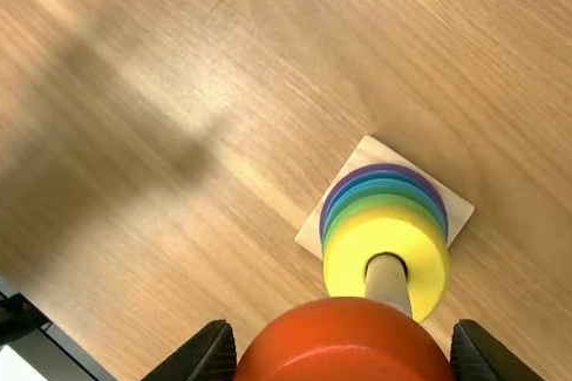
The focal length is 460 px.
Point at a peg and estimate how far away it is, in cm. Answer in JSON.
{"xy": [387, 285], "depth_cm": 14.8}
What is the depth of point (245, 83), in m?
0.310
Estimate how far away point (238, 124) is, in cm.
31.2
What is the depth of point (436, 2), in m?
0.297
